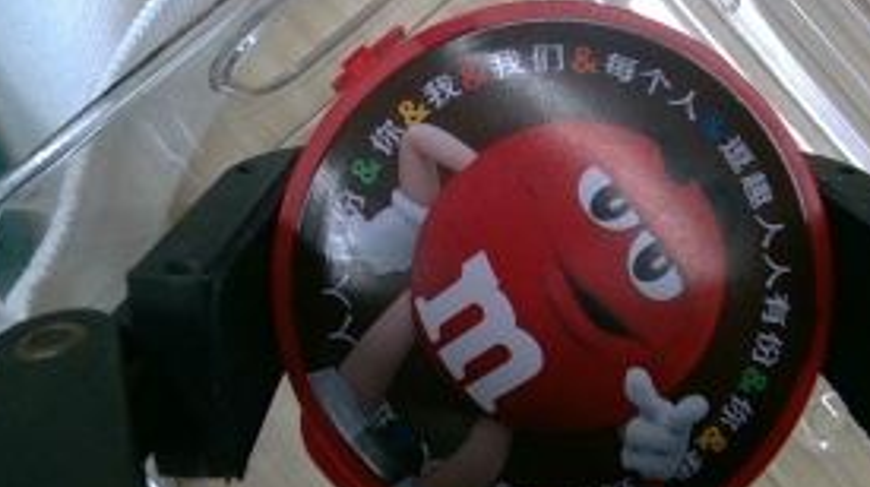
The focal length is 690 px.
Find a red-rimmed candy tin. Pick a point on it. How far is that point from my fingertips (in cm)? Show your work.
Where the fingertips would meet: at (527, 187), depth ≈ 11.2 cm
Red-rimmed candy tin: at (558, 270), depth ≈ 6.6 cm
Ahead = object depth − fingertip depth = 6.6 − 11.2 = -4.6 cm
Right of the fingertips ≈ -0.1 cm
Down from the fingertips ≈ 0.5 cm
Total distance = √(ahead² + right² + down²) = √((-4.6)² + (-0.1)² + 0.5²) = 4.6 cm
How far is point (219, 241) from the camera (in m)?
0.067
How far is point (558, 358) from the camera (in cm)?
6.6
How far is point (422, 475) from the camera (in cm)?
6.6
